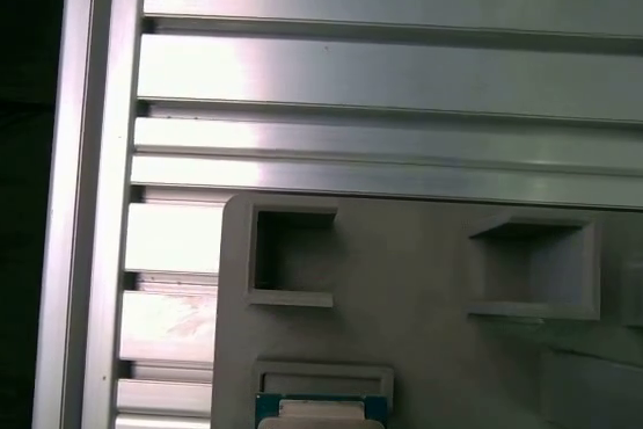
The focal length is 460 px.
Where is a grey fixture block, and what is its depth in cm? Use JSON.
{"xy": [534, 262], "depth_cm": 19.4}
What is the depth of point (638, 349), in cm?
19.7
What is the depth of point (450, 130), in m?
0.210
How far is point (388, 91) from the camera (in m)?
0.210
